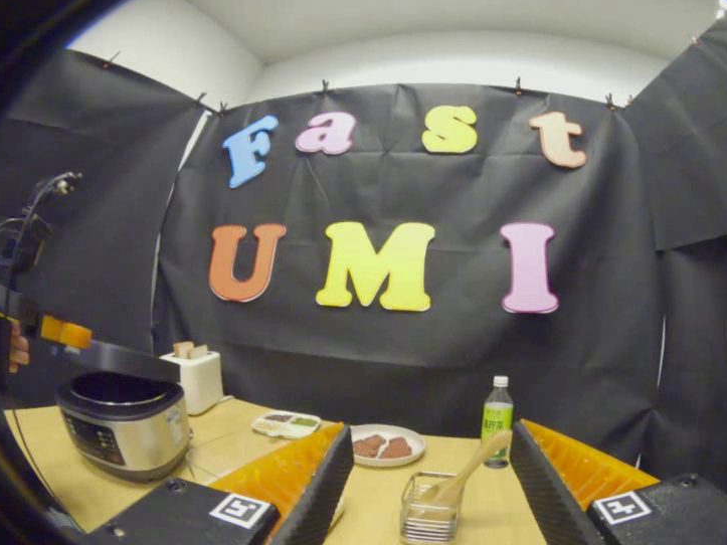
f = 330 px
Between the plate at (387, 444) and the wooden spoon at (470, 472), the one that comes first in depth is the wooden spoon.
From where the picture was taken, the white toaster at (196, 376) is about 72.8 centimeters away.
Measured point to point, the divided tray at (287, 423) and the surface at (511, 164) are 114.4 centimeters apart.
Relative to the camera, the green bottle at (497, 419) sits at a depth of 53.4 centimeters.
